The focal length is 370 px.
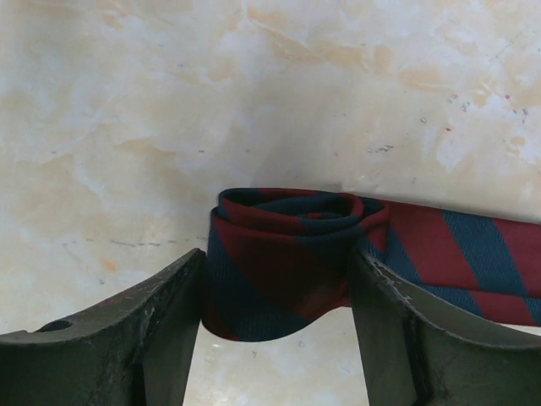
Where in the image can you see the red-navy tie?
(511, 255)

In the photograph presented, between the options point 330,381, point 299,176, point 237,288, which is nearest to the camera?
point 237,288

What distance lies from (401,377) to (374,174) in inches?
3.61

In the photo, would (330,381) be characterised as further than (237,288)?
Yes

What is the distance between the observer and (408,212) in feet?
0.508

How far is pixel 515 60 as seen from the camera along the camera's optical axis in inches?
5.83

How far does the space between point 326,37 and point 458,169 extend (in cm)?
8.1

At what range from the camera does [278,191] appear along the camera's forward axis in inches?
5.94

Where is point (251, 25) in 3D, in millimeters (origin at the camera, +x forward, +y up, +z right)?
(140, 68, -7)

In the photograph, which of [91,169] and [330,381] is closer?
[91,169]

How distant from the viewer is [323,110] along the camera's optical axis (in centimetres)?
14.9

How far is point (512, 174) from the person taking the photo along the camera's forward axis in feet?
0.525

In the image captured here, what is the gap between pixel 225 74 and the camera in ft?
0.470

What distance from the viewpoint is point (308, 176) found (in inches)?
6.08

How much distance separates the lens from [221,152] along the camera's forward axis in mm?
150

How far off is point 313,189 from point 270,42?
61 mm

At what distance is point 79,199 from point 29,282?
4.4 centimetres

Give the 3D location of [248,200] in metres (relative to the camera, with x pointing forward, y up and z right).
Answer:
(0.149, 0.001, -0.008)
